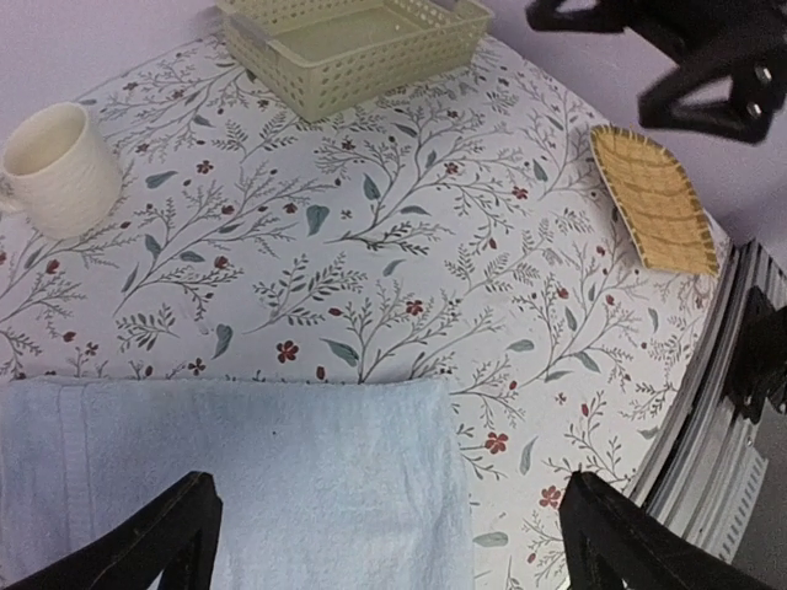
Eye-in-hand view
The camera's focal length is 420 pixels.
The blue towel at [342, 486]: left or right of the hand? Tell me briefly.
The blue towel at [342, 486]? left.
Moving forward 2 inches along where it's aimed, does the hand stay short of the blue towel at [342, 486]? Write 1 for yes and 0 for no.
1
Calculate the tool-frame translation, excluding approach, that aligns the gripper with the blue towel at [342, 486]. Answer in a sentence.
The gripper should go 1.3 inches to the left and 5.7 inches down.
